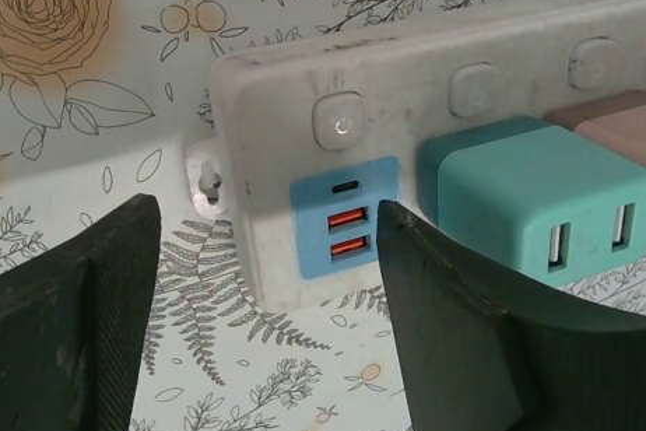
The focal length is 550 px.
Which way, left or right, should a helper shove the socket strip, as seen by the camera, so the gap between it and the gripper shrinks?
left
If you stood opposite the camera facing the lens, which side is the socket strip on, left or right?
left
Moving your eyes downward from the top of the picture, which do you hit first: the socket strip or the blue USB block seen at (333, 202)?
the socket strip
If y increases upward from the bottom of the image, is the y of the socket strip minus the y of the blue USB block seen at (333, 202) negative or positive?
positive
